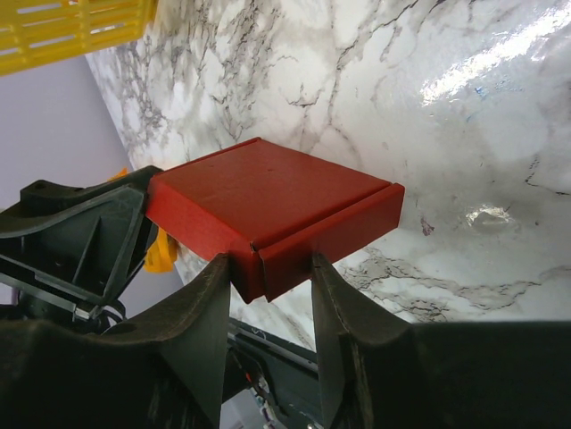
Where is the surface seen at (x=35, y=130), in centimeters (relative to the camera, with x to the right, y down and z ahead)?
(-51.0, -17.2, 69.8)

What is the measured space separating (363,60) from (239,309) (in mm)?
389

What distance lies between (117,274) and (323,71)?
0.176m

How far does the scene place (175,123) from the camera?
40.5 centimetres

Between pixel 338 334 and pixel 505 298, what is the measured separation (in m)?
0.107

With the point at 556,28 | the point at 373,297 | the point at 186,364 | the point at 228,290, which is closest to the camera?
the point at 186,364

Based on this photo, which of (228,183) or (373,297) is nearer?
(228,183)

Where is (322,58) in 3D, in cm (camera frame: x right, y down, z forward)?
(1.8, -8.0, 17.7)

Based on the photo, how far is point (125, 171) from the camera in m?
0.685

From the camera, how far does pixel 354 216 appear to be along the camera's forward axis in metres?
0.152

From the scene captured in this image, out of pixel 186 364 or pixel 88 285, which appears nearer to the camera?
pixel 186 364

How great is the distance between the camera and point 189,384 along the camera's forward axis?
0.251 feet

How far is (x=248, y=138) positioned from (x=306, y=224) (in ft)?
0.485

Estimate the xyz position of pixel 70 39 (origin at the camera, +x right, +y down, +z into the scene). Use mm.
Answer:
(-190, -153, 301)

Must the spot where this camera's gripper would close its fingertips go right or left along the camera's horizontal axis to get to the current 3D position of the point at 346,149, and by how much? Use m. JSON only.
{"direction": "right", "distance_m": 0.037}

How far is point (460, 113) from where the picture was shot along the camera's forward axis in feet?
0.425

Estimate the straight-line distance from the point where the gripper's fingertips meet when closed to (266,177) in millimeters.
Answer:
59

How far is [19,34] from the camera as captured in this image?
0.269 m

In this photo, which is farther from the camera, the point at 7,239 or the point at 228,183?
the point at 7,239

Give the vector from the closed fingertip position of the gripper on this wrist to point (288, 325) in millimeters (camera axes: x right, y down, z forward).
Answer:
(7, 90, 202)

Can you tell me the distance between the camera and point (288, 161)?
210 millimetres

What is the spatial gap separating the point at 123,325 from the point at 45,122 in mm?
808

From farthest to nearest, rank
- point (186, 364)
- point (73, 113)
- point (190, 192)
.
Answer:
point (73, 113) > point (190, 192) > point (186, 364)

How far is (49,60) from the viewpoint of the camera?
312 mm

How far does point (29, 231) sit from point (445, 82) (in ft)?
0.793

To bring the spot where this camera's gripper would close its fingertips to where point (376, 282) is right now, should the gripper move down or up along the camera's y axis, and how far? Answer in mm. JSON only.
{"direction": "down", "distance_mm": 20}

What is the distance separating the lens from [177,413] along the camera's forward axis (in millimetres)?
71
